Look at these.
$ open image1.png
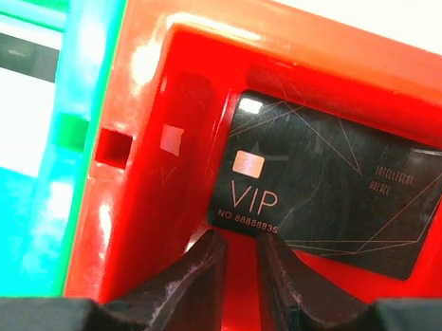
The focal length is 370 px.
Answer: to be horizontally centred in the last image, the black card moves left.
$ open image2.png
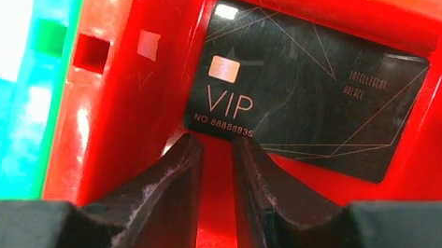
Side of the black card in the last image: right.
